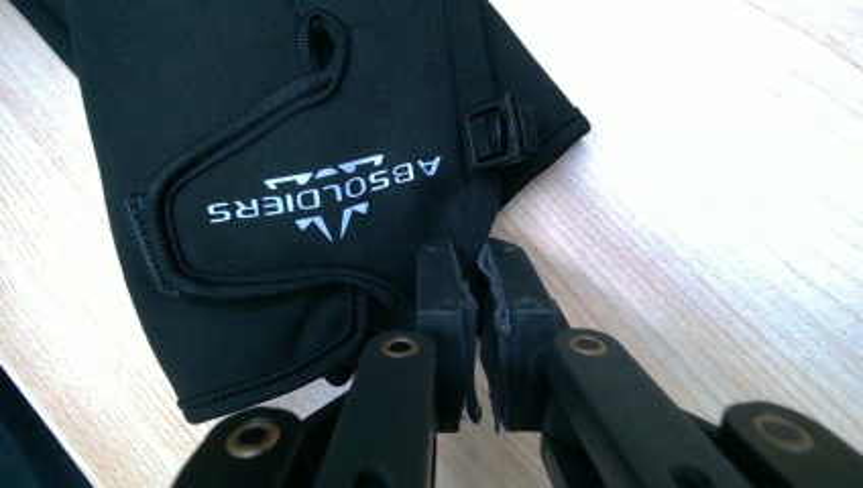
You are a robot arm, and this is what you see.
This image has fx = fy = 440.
- Before I do anything, I need to know how wide the small buckle seen at (x=499, y=125) is. Give it in mm.
= 12
- camera to the small buckle seen at (x=499, y=125) distance pls
Give it in mm.
= 87
- the depth at the glove seen at (x=316, y=139) in mm?
= 88
